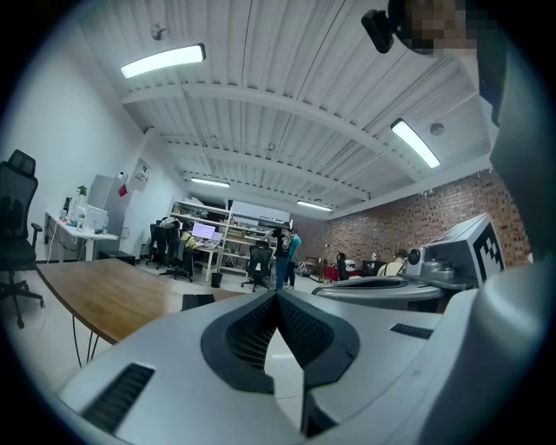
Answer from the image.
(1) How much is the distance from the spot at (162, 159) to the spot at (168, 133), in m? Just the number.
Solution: 0.711
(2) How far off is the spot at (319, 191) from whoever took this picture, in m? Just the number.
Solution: 3.803
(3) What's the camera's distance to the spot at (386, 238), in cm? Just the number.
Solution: 246.4
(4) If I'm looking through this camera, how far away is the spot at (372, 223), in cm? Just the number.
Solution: 296.4
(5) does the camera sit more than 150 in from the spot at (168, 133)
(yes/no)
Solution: No.
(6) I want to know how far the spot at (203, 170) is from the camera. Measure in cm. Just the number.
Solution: 355.2
